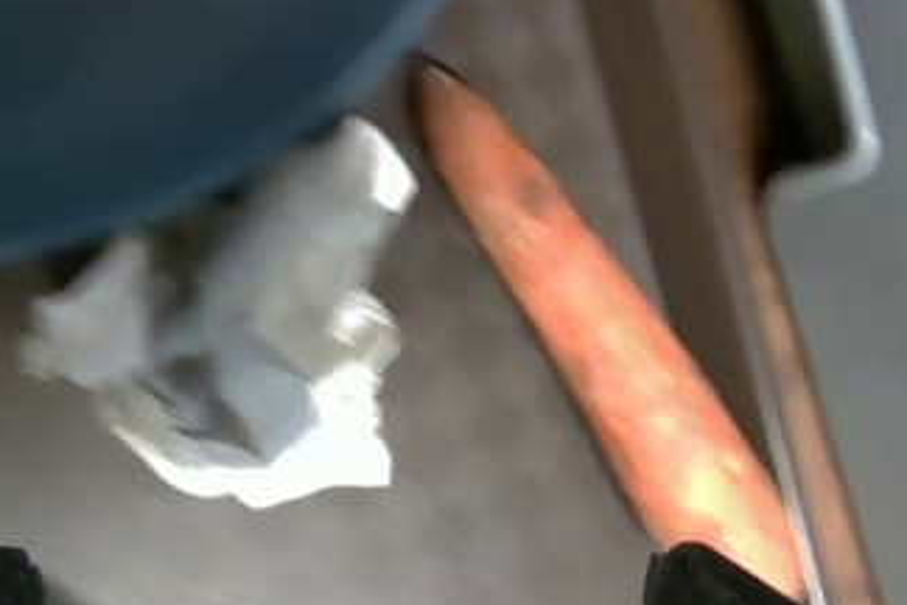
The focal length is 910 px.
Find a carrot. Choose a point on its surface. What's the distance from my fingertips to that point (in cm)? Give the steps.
Where the fingertips would meet: at (331, 595), depth ≈ 9.5 cm
Carrot: at (698, 483), depth ≈ 18.4 cm
Forward = object depth - fingertip depth = 18.4 - 9.5 = 8.9 cm
Right of the fingertips ≈ 7.4 cm
Down from the fingertips ≈ 0.9 cm
Straight-line distance = √(forward² + right² + down²) = √(8.9² + 7.4² + 0.9²) = 11.6 cm
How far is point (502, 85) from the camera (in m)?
0.197
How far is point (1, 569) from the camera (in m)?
0.088
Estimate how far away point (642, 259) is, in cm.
20.4
